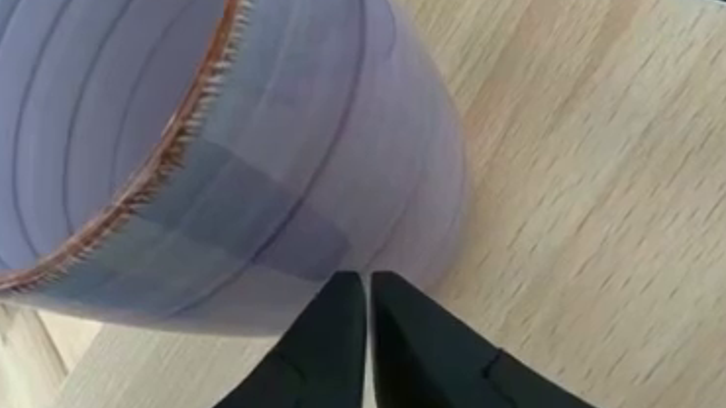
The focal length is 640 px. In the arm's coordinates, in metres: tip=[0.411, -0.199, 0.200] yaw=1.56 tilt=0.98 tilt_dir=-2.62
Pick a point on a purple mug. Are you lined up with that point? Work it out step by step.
Purple mug: pixel (193, 150)
Spot straight below the gripper: (505, 349)
Gap right in the picture ≈ -0.002 m
Gap up in the picture ≈ 0.010 m
Picture right, in the arm's axes = (cos(yaw), sin(yaw)) = (cos(1.56), sin(1.56)) = (0.011, 1.000)
Picture up, in the arm's axes = (-sin(yaw), cos(yaw)) = (-1.000, 0.011)
Move = gap right · picture right + gap up · picture up = -0.002 · (0.011, 1.000) + 0.010 · (-1.000, 0.011) = (-0.010, -0.002) m
New position = tip + move = (0.411, -0.199) + (-0.010, -0.002) = (0.401, -0.201) m
Length of the move = √((-0.010)² + (-0.002)²) = 0.010 m
Lined up (within 0.02 m)? 0.010 < 0.02, so yes
